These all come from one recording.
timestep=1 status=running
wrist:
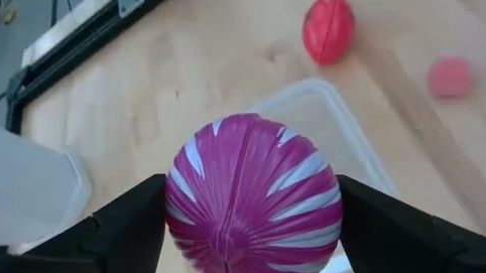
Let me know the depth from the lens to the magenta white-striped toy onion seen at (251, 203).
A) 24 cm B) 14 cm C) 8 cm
C
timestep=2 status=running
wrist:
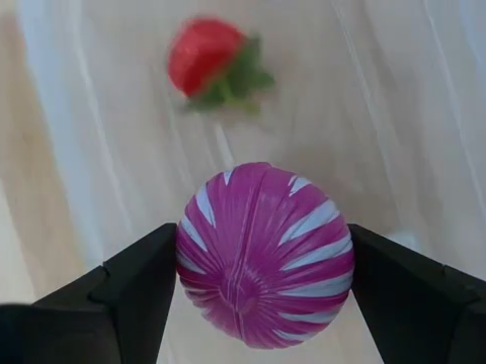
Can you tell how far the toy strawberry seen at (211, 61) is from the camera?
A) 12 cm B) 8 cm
A
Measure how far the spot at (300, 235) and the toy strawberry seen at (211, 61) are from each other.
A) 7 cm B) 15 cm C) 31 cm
A
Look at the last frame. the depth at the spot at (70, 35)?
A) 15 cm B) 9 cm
A
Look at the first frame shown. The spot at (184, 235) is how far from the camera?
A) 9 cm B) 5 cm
A
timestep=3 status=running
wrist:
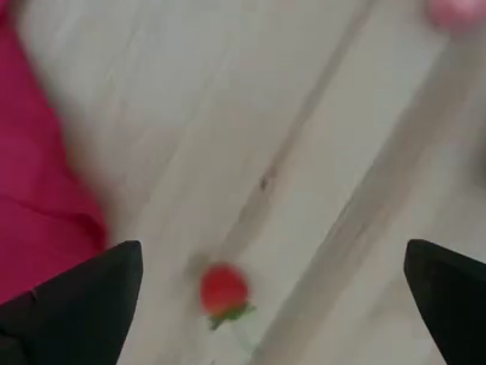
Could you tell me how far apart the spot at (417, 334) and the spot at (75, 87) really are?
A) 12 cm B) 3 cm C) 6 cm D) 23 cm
D
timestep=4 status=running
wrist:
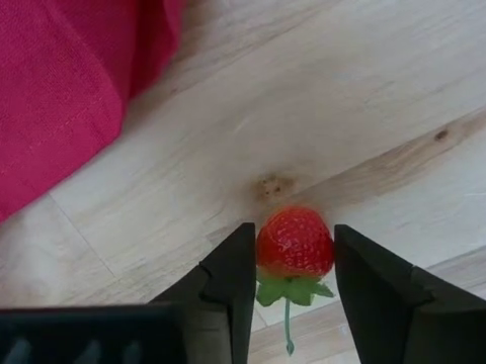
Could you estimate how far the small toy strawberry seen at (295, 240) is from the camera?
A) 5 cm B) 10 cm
B
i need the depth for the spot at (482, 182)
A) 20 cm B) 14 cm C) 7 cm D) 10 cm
D
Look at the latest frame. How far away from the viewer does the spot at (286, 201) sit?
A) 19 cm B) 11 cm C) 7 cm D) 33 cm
B
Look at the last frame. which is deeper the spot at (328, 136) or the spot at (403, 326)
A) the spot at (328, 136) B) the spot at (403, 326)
A
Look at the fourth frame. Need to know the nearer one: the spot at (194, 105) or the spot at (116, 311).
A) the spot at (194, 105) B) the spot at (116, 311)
B
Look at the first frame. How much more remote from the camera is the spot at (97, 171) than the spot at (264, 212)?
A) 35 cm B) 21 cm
A
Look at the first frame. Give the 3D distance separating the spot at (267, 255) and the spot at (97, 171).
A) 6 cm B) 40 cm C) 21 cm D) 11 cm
B
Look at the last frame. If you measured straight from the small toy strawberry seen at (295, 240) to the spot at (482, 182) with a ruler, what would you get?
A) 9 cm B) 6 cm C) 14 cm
B
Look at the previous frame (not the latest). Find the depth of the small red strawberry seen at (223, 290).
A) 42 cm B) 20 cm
B
